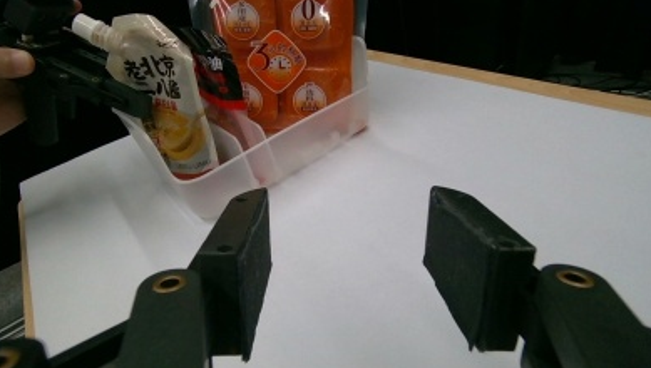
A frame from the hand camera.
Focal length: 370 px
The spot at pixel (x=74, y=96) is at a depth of 31.4 centimetres.
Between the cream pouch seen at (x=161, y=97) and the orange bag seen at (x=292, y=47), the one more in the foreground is the cream pouch.
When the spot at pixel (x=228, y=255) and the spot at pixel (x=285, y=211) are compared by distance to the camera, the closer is the spot at pixel (x=228, y=255).
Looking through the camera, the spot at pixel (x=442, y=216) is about 9.2 centimetres away.
